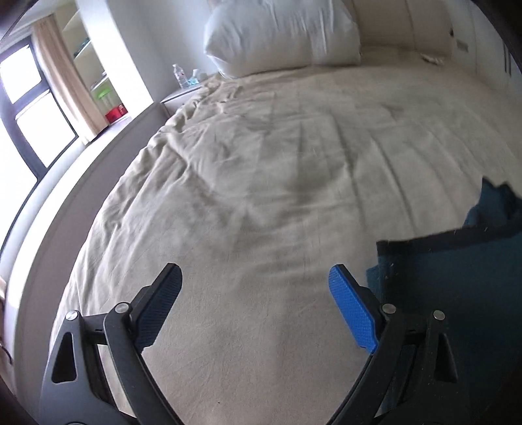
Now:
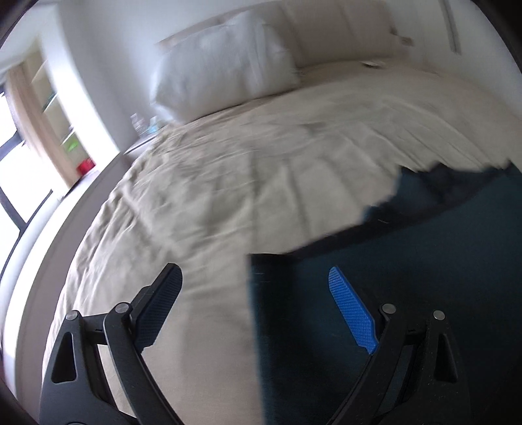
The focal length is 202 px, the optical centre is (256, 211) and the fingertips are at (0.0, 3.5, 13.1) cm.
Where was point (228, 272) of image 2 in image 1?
[336, 253]
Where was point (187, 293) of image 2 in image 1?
[280, 275]
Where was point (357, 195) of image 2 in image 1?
[450, 195]
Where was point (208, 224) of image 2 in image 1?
[298, 190]
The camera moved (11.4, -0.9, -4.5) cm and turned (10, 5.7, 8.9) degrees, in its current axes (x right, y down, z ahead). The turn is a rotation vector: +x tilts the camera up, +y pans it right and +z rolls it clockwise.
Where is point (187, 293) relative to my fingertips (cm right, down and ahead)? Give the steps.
Same point in image 1: (280, 275)
Lens distortion: too large to triangulate
Depth by eye ≈ 24.9 cm
Right of the camera ≈ -9.4 cm
Down from the camera ≈ 11.2 cm
From the fingertips = (right, down, depth) - fingertips = (-9.4, 11.2, 24.9) - (0.0, 3.5, 13.1) = (-9.4, 7.7, 11.8) cm
Between the fingers? no
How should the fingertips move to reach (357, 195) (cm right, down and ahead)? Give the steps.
Same point in image 1: (450, 195)
Lens distortion: too large to triangulate
Depth by eye ≈ 28.2 cm
Right of the camera ≈ 15.6 cm
Down from the camera ≈ -2.4 cm
From the fingertips = (right, down, depth) - fingertips = (15.6, -2.4, 28.2) - (0.0, 3.5, 13.1) = (15.6, -5.9, 15.1) cm
Between the fingers? no
